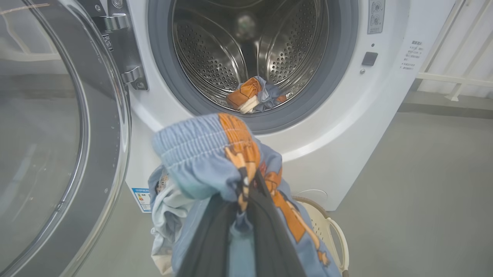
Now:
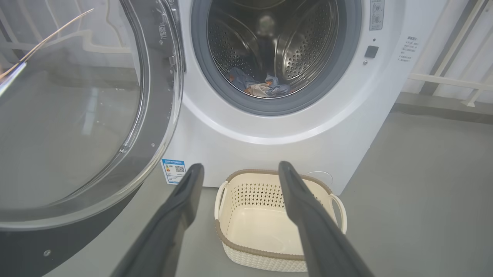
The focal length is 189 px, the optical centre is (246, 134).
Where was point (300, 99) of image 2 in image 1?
[288, 114]
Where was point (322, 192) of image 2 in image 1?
[319, 215]
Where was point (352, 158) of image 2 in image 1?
[348, 174]
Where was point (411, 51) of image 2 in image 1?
[415, 57]
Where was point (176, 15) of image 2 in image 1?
[127, 21]
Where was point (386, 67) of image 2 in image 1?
[387, 76]
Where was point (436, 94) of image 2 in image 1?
[420, 89]
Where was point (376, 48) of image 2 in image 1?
[375, 55]
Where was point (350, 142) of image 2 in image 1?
[346, 158]
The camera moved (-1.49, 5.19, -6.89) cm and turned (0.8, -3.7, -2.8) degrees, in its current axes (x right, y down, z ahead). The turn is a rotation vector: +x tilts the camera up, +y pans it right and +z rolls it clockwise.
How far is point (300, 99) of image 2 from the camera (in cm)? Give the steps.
In image 1: (288, 114)
Lens distortion: small
With the camera's turn undone = (288, 114) rotated by (-0.8, 3.7, 2.8) degrees = (302, 119)
Parallax in y = 119 − 99 = 20 px
Pixels from centre = 119 − 134 = -15 px
Depth = (focal length × move down − pixels from centre × move ahead) ÷ parallax = (189 × 5.19 − (-15) × (-6.89)) ÷ 20 = (980.91 − 103.35) ÷ 20 = 877.56 ÷ 20 = 43.9 cm
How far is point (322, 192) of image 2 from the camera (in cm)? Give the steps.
In image 1: (319, 215)
Lens distortion: small
With the camera's turn undone = (319, 215) rotated by (-0.8, 3.7, 2.8) degrees = (330, 224)
Parallax in y = 224 − 192 = 32 px
Pixels from centre = 224 − 134 = 90 px
Depth = (focal length × move down − pixels from centre × move ahead) ÷ parallax = (189 × 5.19 − 90 × (-6.89)) ÷ 32 = (980.91 − (-620.1)) ÷ 32 = 1601.01 ÷ 32 = 50.0 cm
